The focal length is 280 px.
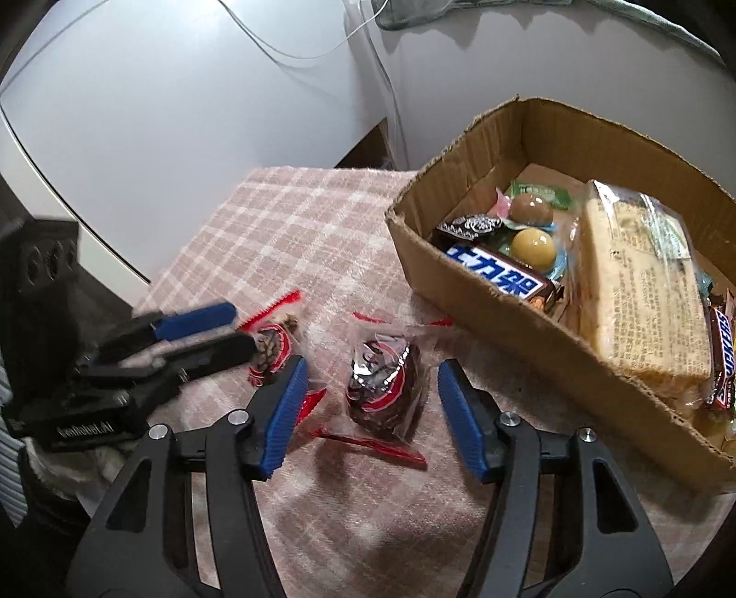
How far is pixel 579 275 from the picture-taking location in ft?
0.398

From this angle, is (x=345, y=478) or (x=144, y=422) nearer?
(x=144, y=422)

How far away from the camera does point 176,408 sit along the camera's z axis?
0.174 meters

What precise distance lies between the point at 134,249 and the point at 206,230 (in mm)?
109

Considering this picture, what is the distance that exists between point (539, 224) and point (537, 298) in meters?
0.055

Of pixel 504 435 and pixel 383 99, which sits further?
pixel 383 99

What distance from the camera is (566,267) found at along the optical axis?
0.132 metres

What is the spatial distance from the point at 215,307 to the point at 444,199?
0.518 ft

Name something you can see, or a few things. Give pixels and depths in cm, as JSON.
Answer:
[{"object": "wrapped candy", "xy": [384, 389], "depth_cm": 11.4}, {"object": "cardboard box", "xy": [483, 294], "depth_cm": 9.4}]

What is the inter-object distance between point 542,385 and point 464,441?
0.070 metres

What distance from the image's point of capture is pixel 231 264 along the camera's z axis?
0.249 m

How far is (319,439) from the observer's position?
0.456 ft

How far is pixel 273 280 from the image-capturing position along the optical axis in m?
0.218

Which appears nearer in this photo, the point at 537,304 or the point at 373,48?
the point at 537,304

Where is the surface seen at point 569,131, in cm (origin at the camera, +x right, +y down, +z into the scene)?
(14.9, -11.8, 14.6)

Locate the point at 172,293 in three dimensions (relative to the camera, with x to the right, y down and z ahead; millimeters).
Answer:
(-219, 3, 262)

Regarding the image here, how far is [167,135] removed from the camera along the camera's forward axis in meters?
0.258

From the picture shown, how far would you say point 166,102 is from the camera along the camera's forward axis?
0.235 meters
